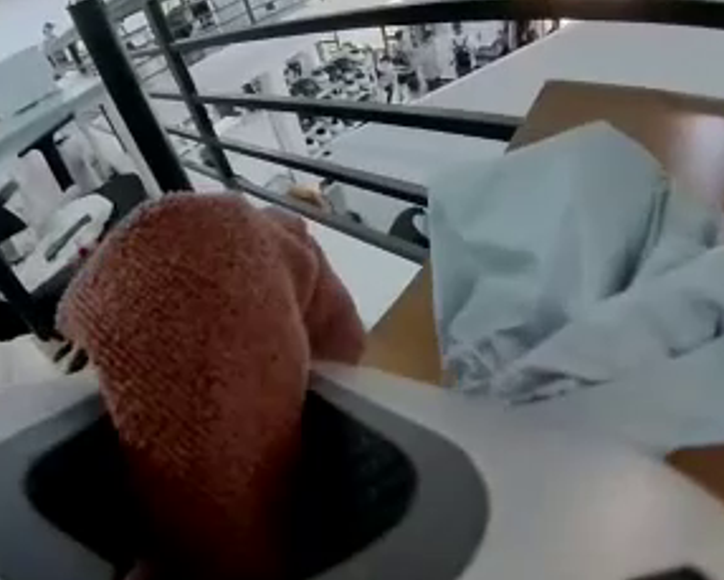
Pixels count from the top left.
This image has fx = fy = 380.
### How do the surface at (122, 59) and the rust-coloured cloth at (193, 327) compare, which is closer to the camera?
rust-coloured cloth at (193, 327)

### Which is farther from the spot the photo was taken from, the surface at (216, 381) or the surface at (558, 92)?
surface at (558, 92)

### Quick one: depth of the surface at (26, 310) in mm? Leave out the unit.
677

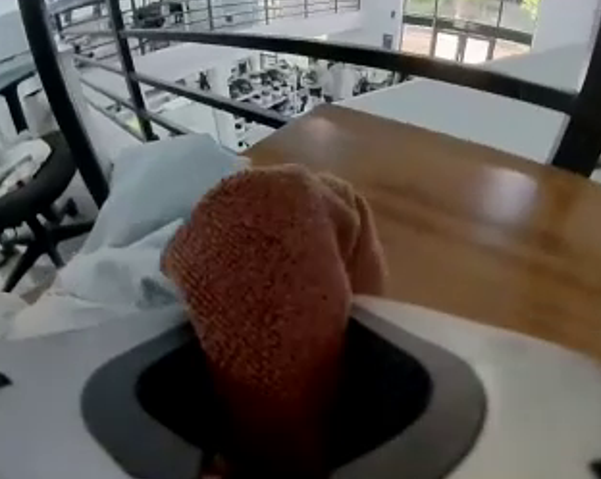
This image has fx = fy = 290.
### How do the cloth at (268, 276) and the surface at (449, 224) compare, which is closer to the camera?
cloth at (268, 276)

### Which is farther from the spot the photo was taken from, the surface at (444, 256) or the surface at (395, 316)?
surface at (444, 256)

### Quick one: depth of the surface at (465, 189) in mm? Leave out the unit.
259

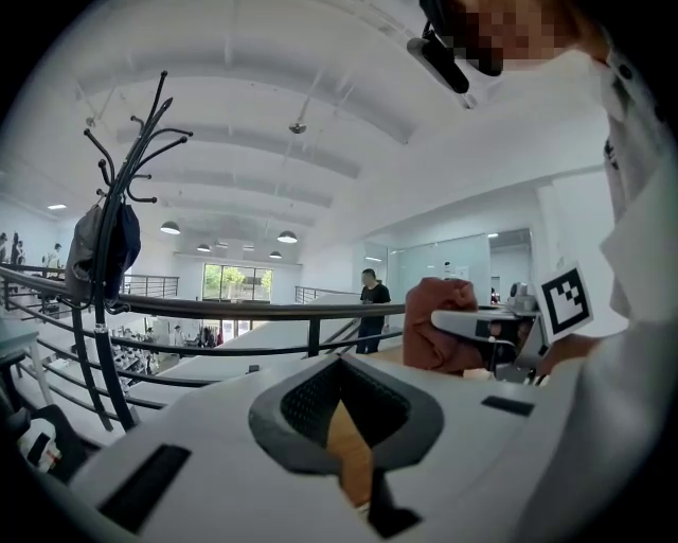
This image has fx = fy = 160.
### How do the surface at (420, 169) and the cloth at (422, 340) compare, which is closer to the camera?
cloth at (422, 340)

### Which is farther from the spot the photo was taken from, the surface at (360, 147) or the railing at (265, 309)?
surface at (360, 147)

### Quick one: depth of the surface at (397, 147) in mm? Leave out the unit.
2578

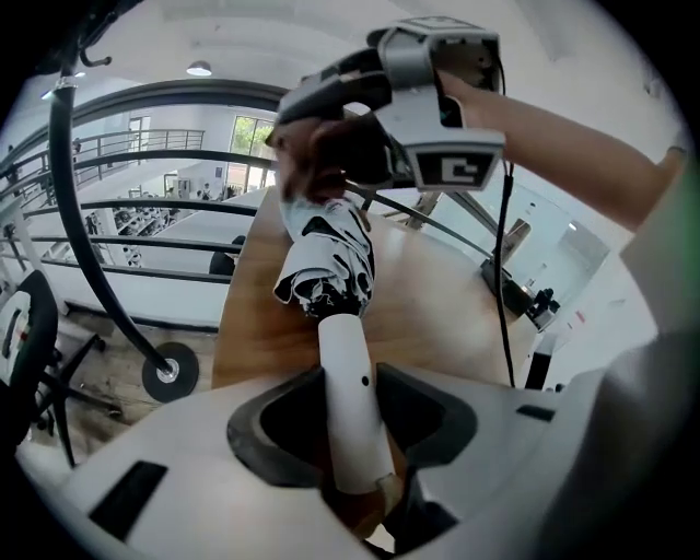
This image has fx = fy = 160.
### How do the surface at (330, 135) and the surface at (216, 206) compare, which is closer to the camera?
surface at (330, 135)

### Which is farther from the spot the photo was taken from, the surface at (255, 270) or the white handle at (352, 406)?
surface at (255, 270)

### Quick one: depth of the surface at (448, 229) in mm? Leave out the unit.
910

